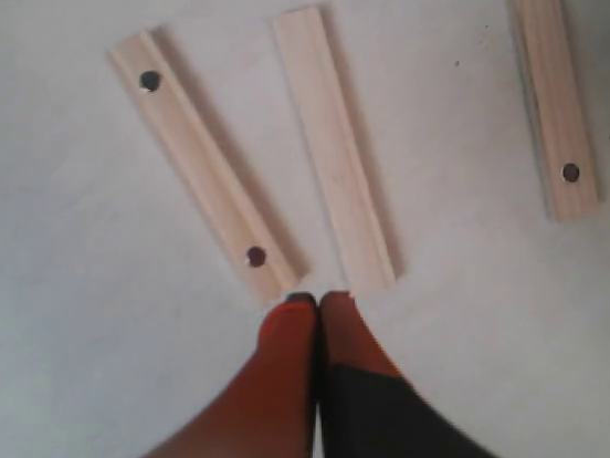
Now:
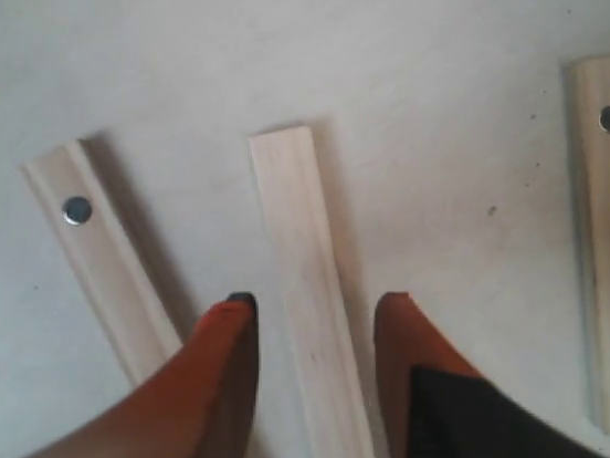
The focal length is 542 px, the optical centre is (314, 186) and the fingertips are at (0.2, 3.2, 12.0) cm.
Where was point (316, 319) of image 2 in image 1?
[334, 153]
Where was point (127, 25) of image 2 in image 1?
out of view
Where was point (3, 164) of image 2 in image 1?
[92, 51]
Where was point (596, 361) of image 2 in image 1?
[545, 168]
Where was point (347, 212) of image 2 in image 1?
[350, 72]
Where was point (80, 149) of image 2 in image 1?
[148, 37]
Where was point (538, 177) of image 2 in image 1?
[488, 35]
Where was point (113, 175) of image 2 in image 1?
[174, 56]
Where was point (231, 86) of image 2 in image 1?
out of view
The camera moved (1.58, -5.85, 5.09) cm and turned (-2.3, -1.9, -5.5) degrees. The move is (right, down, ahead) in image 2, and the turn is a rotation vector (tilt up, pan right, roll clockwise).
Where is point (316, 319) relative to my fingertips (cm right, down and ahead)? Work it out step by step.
Match in image 1: (334, 153)
Lens distortion: small
Corrected for the turn = (334, 153) rotated by (2.3, 1.9, 5.5) degrees = (356, 134)
Shift in y = 134 − 319 = -185 px
Pixels from centre = 134 − 186 = -52 px
Depth = (focal length × move down − pixels from centre × move ahead) / shift = (542 × (-5.85) − (-52) × 5.09) / (-185) = (-3170.7 − (-264.68)) / (-185) = -2906.02 / (-185) = 15.7 cm
Right of the camera = (x − centre x) × depth / focal length = (316 − 314) × 15.7 / 542 = 0.1 cm
Down from the camera = (y − centre y) × depth / focal length = (319 − 186) × 15.7 / 542 = 3.9 cm
From the fingertips = (right, down, depth) − fingertips = (0.1, 3.9, 15.7) − (0.2, 3.2, 12.0) = (-0.1, 0.7, 3.7) cm
Between the fingers? no
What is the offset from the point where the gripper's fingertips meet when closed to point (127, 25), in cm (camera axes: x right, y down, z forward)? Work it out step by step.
Match in image 1: out of view, so can't triangulate
Depth ≈ 15.2 cm
Right of the camera = (x − centre x) × depth / focal length = (127 − 314) × 15.2 / 542 = -5.2 cm
Down from the camera = (y − centre y) × depth / focal length = (25 − 186) × 15.2 / 542 = -4.5 cm
From the fingertips = (right, down, depth) − fingertips = (-5.2, -4.5, 15.2) − (0.2, 3.2, 12.0) = (-5.4, -7.7, 3.2) cm
Between the fingers? no
